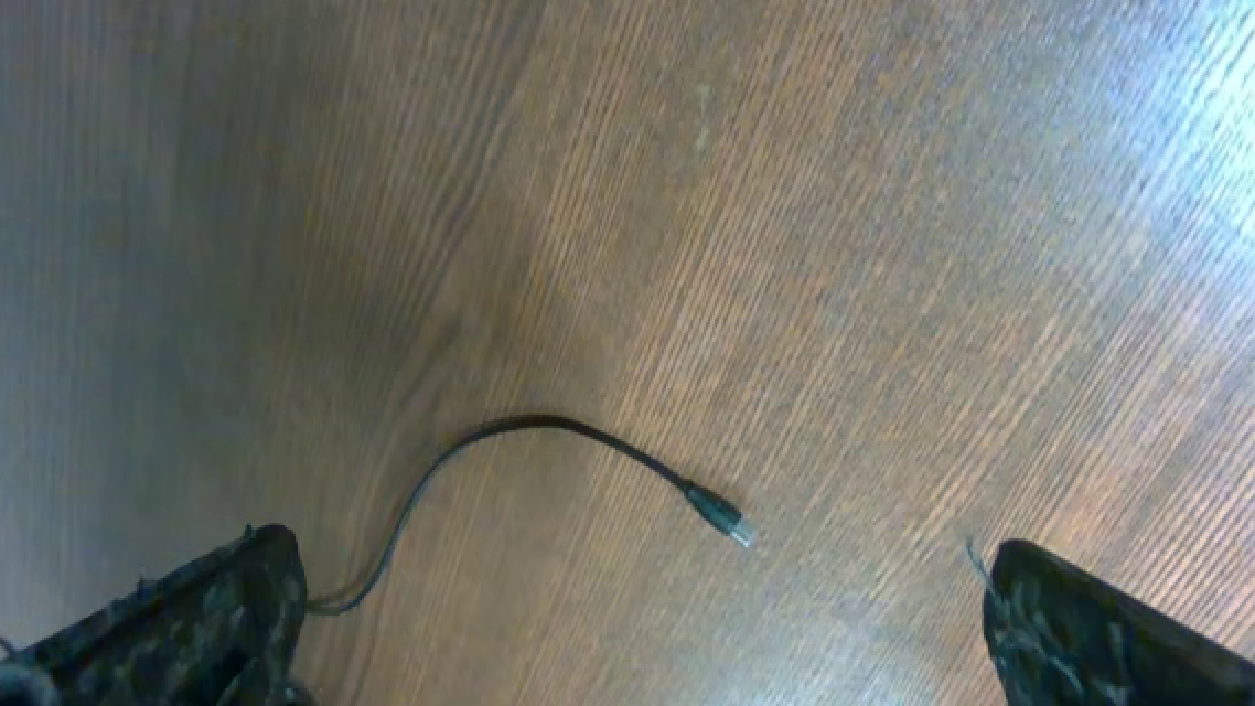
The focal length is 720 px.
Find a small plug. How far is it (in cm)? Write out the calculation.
Pixel: (717, 510)
Endpoints: (693, 485), (750, 543)
Span in the image = √((750 − 693)² + (543 − 485)²) = 81 px
Real span ≈ 3.1 cm
Distance = focal length × real span ÷ span in the image = 720 × 3.1 ÷ 81 = 27.6 cm
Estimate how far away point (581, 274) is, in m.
0.256
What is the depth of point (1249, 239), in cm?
20.2
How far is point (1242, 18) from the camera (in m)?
0.188
